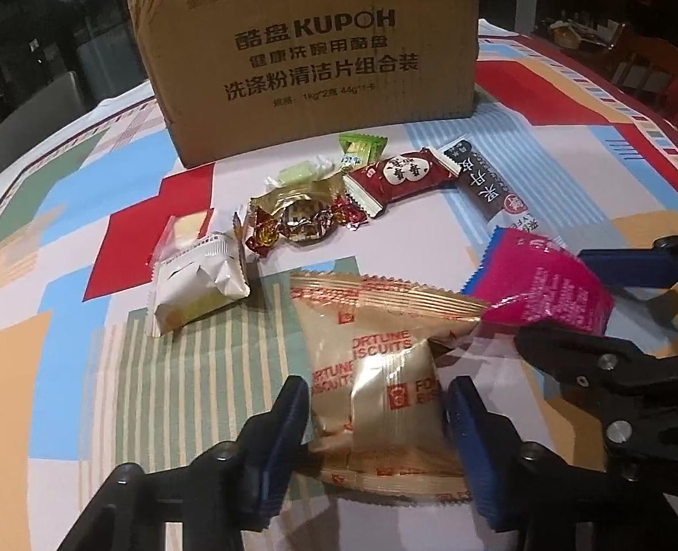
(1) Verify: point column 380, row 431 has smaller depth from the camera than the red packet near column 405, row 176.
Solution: Yes.
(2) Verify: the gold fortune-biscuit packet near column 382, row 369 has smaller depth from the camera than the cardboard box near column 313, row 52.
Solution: Yes.
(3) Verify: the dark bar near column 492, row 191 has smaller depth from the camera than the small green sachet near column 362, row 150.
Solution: Yes.
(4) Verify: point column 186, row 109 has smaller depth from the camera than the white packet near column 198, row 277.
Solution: No.
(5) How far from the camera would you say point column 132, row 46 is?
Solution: Approx. 1086 millimetres.
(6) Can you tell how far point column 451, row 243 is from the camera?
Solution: Approx. 171 millimetres.
